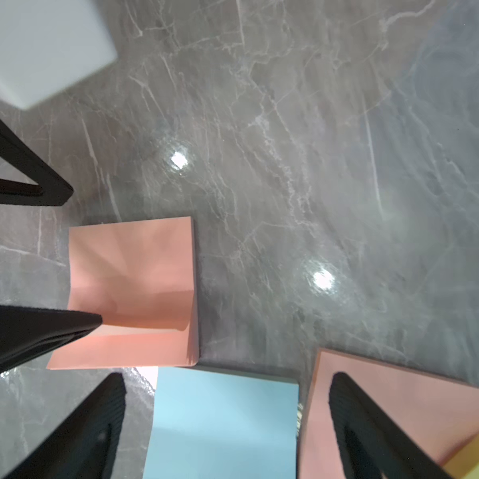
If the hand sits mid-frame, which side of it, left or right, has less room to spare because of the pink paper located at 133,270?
left

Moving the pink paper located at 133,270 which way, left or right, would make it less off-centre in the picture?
right

